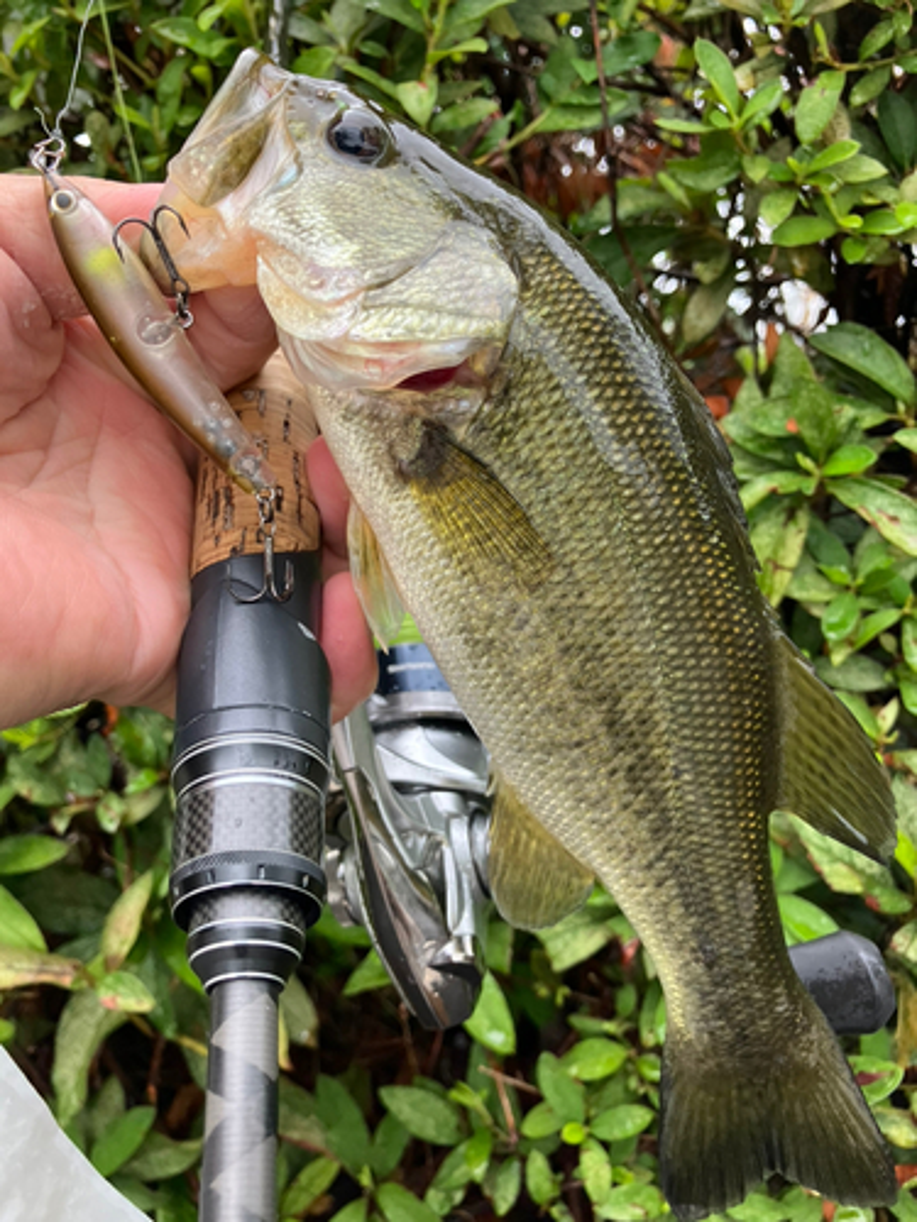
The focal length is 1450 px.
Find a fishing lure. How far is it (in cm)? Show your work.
Position in the image: (145, 323)
Endpoints: (33, 150), (257, 492)
Size in the image = √((257 − 33)² + (492 − 150)²) = 409 px
Real size ≈ 8.0 cm
Depth = focal length × real size / size in the image = 1450 × 8.0 / 409 = 28.4 cm
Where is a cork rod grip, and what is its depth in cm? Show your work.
Position in the image: (284, 455)
Endpoints: (233, 556), (284, 360)
Size in the image = √((284 − 233)² + (556 − 360)²) = 203 px
Real size ≈ 4.4 cm
Depth = focal length × real size / size in the image = 1450 × 4.4 / 203 = 31.4 cm
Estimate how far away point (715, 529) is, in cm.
29.6
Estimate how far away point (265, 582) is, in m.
0.292
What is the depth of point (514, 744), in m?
0.303
